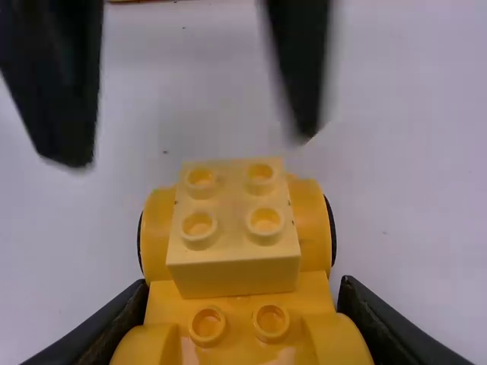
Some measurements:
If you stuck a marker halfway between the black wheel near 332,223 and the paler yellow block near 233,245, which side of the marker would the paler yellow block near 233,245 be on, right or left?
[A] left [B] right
A
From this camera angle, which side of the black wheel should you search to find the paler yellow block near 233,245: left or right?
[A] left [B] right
A
